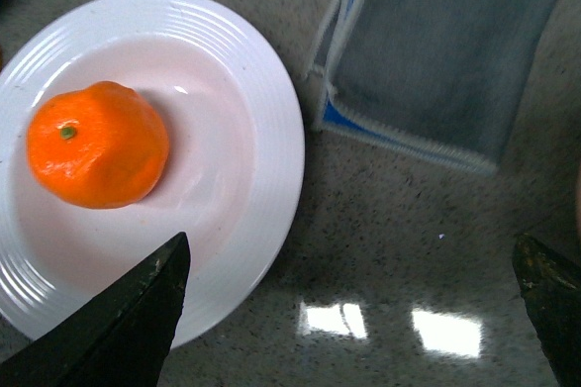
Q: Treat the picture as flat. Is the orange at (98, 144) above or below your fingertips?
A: Above.
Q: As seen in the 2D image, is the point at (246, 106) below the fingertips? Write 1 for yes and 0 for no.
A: 0.
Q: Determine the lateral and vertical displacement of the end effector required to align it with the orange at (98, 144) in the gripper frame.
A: 12.0 centimetres to the left; 2.8 centimetres down.
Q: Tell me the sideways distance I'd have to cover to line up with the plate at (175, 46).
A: 9.7 centimetres to the left.
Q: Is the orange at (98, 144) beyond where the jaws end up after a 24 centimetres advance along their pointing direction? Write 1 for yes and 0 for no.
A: 0
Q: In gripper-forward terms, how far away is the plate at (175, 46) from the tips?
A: About 18.2 centimetres.
